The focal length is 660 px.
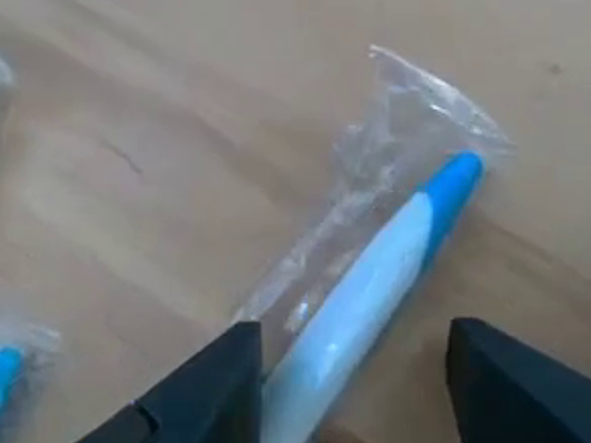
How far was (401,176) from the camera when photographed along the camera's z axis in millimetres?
115

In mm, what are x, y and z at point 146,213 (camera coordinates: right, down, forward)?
(-27, -1, 120)

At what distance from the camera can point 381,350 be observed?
112 mm

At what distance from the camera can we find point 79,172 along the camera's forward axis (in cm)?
12.3

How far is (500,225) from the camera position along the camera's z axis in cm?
11.2

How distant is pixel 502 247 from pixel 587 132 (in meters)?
0.025

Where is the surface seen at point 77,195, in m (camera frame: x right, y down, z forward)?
(-0.040, -0.005, 0.122)

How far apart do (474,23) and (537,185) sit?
3.1cm

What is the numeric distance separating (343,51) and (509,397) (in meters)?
0.068

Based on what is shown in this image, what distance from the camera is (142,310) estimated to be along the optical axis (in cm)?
11.8

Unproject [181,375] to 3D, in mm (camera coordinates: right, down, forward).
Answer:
(-14, 19, 82)

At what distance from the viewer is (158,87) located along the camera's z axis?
123 millimetres

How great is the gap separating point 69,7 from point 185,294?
0.197 ft

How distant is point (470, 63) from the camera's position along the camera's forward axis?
0.116 m

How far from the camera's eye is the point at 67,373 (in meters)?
0.118

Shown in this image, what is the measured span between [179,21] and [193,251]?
4.4 centimetres

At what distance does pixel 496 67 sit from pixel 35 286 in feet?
0.302

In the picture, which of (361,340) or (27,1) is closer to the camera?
(361,340)

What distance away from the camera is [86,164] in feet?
0.402
